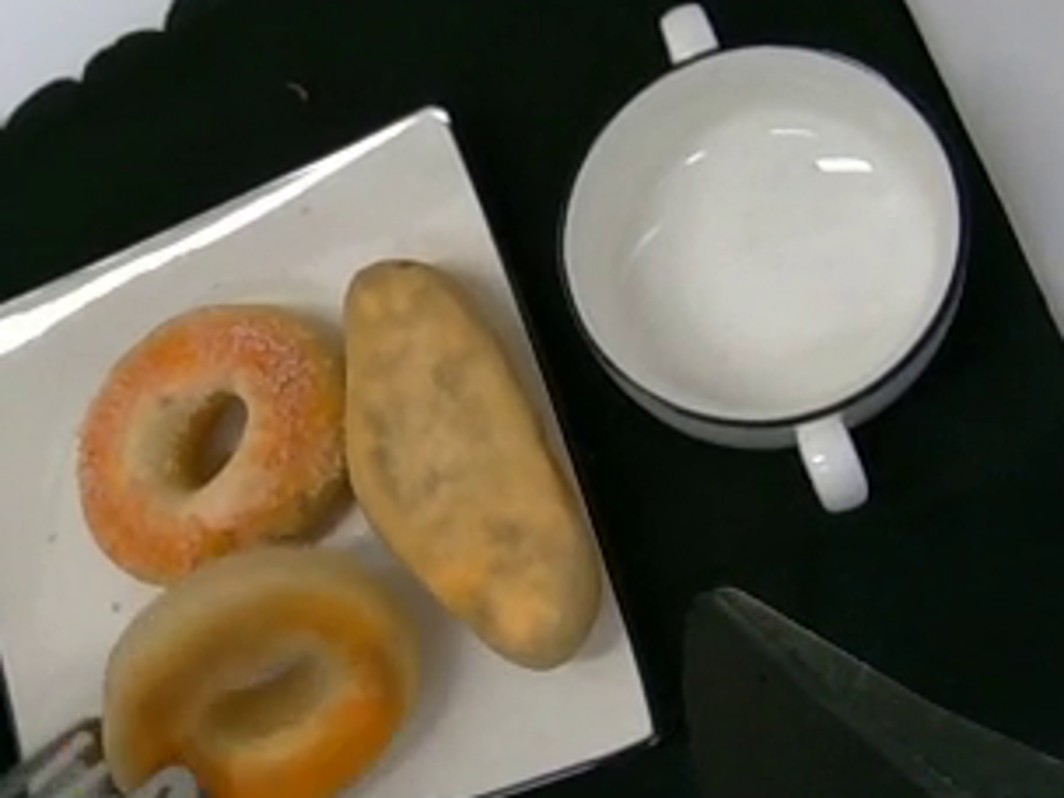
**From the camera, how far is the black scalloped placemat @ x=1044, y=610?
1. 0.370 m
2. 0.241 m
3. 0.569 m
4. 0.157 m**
1. 0.370 m

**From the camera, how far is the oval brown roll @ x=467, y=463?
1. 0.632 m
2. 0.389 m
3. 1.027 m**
2. 0.389 m

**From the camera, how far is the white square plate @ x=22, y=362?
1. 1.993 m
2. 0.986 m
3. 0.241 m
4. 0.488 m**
4. 0.488 m

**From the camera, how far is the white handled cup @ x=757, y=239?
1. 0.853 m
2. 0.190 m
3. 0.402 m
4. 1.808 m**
3. 0.402 m

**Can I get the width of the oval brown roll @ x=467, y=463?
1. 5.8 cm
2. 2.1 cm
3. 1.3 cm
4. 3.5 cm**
1. 5.8 cm

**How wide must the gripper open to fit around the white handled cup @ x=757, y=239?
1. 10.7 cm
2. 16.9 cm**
1. 10.7 cm

